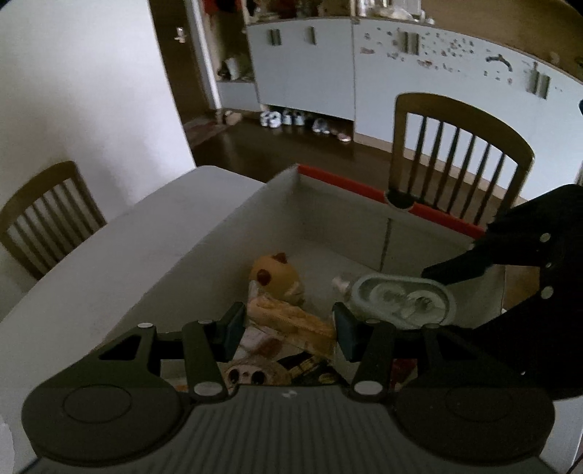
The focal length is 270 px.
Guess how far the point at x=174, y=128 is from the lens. About 109.7 centimeters
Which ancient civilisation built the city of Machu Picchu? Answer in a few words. The Inca
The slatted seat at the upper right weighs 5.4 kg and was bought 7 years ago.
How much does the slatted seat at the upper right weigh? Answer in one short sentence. It weighs 5.4 kg.
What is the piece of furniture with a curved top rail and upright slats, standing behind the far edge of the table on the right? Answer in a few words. A wooden chair
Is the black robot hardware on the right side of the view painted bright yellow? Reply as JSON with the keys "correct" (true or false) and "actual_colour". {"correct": false, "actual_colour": "black"}
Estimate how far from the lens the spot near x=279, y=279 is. About 21.8 centimeters
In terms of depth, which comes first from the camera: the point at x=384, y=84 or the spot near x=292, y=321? The spot near x=292, y=321
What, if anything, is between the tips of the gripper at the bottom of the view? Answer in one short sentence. A brownish, shiny-looking item is between the gripper's tips.
